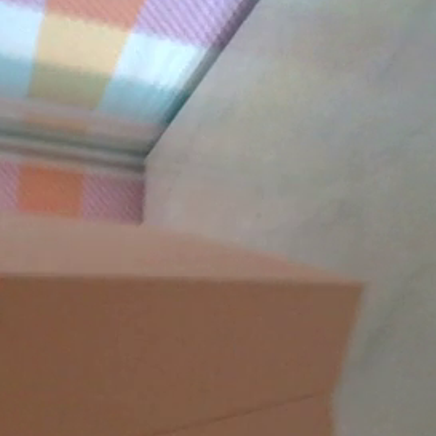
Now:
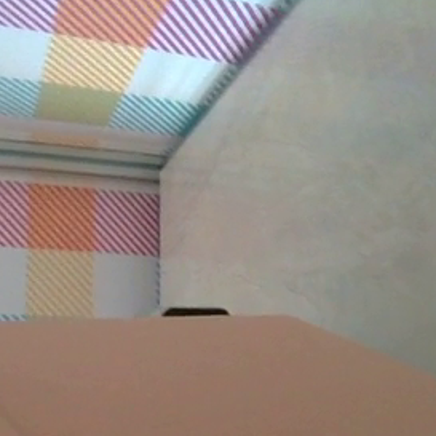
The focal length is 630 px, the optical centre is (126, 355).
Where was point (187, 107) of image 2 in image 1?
[170, 94]
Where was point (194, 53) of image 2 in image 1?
[176, 36]
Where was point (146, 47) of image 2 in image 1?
[132, 27]
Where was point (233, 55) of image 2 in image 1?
[212, 40]
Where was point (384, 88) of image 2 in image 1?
[335, 56]
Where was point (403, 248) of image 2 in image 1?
[344, 198]
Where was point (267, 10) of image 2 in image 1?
out of view
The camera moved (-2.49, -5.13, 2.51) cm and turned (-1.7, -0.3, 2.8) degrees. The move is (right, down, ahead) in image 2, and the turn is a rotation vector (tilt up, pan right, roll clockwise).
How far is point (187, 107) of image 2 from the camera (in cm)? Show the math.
Same point in image 1: (170, 94)
Lens distortion: small
With the camera's turn undone = (170, 94) rotated by (1.7, 0.3, -2.8) degrees = (160, 70)
Shift in y = 70 - 107 = -37 px
Pixels from centre = 70 - 355 = -285 px
Depth = (focal length × move down - pixels from centre × move ahead) / shift = (630 × (-5.13) - (-285) × 2.51) / (-37) = (-3231.9 - (-715.35)) / (-37) = -2516.55 / (-37) = 68.0 cm
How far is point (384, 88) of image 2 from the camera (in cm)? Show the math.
Same point in image 1: (335, 56)
Lens distortion: small
With the camera's turn undone = (335, 56) rotated by (1.7, 0.3, -2.8) degrees = (326, 22)
Shift in y = 22 - 88 = -66 px
Pixels from centre = 22 - 355 = -333 px
Depth = (focal length × move down - pixels from centre × move ahead) / shift = (630 × (-5.13) - (-333) × 2.51) / (-66) = (-3231.9 - (-835.83)) / (-66) = -2396.07 / (-66) = 36.3 cm
